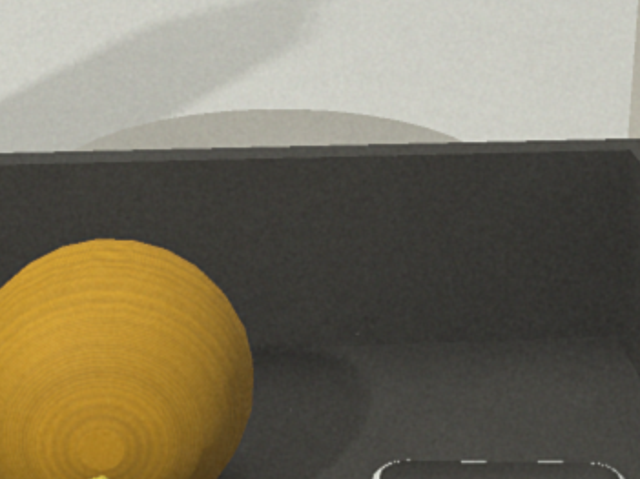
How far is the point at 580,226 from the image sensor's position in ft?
1.76

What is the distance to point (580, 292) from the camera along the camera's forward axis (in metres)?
0.55

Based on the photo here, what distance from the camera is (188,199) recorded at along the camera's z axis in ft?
1.71

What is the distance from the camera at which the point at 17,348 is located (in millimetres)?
405

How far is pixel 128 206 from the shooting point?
1.709ft

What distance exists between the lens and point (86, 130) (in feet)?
2.56

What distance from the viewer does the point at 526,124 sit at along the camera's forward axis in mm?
790

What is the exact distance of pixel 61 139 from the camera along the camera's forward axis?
76.8 centimetres

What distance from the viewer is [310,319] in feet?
1.78
